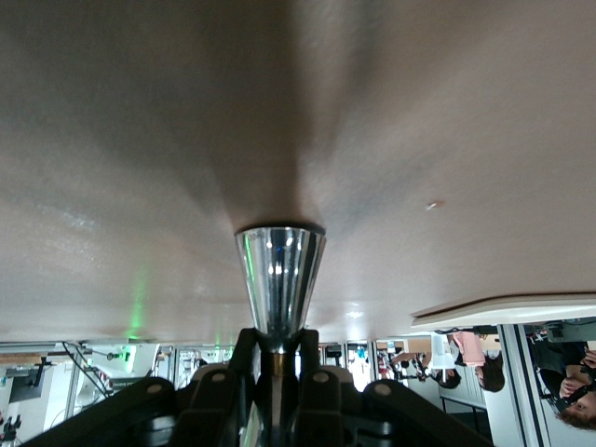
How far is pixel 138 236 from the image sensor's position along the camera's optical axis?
157 mm

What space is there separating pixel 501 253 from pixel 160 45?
8.30 inches

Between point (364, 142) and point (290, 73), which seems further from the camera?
point (364, 142)

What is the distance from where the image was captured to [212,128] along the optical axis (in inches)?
3.35

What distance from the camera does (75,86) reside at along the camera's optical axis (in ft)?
0.231

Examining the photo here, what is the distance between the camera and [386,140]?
9.2 cm

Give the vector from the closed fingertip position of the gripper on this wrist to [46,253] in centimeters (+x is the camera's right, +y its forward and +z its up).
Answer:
(-11.8, 1.6, 4.9)

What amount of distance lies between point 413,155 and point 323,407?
0.074 metres

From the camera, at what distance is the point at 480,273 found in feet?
0.867

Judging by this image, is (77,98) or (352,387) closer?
(77,98)

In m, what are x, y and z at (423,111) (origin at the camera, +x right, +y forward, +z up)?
(0.028, 0.081, 0.026)

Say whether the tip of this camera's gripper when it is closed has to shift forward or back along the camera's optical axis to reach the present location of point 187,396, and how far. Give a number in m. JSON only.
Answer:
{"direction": "back", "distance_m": 0.048}

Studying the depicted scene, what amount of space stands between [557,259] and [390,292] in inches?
5.62

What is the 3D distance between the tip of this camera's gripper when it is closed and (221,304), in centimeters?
21.9

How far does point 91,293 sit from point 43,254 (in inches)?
4.91

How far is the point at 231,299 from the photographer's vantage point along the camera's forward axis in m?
0.344

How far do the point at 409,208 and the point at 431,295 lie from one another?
26.3 centimetres

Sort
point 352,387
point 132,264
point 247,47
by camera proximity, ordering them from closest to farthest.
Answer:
point 247,47 → point 352,387 → point 132,264

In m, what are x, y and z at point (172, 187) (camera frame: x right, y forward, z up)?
(-0.041, 0.114, 0.013)

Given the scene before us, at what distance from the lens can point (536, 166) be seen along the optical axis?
10.8 cm

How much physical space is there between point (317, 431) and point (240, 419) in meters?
0.048

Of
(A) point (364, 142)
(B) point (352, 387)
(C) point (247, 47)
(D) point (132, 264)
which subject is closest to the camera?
(C) point (247, 47)

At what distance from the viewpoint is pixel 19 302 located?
322 mm

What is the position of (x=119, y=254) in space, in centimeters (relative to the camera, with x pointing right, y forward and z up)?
(-9.4, 18.6, -1.4)

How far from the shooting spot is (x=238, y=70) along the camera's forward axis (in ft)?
0.223

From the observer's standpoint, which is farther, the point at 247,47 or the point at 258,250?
the point at 258,250

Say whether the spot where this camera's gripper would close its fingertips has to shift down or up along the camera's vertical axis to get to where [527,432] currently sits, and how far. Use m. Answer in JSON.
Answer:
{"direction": "down", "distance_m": 0.346}
